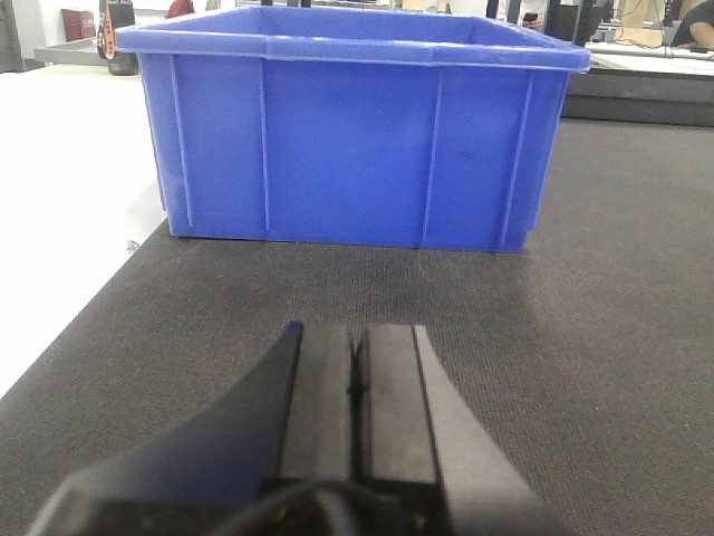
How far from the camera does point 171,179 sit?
0.450 meters

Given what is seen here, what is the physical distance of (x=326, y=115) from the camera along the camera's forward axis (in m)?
0.425

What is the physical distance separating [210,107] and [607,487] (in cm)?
35.3

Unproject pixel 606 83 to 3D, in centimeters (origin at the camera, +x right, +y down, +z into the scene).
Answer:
(49.6, -30.4, 104.6)

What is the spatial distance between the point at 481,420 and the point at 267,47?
28.1 centimetres

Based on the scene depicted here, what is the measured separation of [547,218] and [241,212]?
0.312 m

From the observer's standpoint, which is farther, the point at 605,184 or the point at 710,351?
the point at 605,184

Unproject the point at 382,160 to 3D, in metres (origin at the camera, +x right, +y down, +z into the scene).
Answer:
(0.031, -0.068, 0.442)

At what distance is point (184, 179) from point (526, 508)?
1.375 feet

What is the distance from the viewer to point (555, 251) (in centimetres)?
49.4

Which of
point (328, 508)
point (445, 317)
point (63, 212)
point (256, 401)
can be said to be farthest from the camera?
point (63, 212)

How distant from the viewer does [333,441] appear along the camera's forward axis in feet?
0.258

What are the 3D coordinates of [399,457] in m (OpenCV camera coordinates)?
(0.008, 0.031, 0.080)

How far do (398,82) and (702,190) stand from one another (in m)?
0.493

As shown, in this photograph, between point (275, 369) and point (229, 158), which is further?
point (229, 158)

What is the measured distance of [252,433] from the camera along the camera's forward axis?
78mm

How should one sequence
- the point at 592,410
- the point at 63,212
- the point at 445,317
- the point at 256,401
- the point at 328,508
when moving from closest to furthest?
the point at 328,508 → the point at 256,401 → the point at 592,410 → the point at 445,317 → the point at 63,212

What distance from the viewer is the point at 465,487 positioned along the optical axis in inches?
2.83

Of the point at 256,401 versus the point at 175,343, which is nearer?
the point at 256,401

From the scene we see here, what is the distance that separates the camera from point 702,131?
101.4 cm

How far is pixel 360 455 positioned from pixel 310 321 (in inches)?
11.67

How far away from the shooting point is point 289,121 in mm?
427

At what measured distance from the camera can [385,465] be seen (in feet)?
0.254
